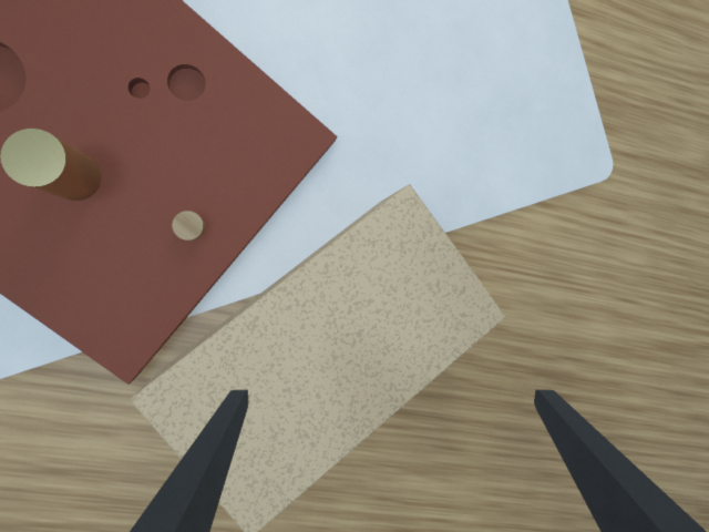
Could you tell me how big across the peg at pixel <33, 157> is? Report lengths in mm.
27 mm
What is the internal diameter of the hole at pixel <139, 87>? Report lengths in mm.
12 mm
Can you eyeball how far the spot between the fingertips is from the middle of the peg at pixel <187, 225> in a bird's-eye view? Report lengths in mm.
96 mm
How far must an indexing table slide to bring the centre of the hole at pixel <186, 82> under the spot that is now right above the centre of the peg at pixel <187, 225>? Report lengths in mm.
86 mm
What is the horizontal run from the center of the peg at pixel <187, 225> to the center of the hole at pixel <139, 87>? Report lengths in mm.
85 mm
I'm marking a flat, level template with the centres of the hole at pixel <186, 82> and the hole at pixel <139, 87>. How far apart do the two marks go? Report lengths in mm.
27 mm
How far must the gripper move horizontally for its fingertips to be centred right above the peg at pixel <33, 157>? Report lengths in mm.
163 mm
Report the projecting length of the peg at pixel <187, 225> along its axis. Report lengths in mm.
10 mm
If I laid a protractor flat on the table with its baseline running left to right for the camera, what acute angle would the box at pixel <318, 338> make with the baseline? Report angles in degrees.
38 degrees
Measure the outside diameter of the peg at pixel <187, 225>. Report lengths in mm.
17 mm
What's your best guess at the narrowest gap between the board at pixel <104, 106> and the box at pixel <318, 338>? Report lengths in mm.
8 mm
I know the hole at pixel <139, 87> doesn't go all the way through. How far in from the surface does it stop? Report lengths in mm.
7 mm
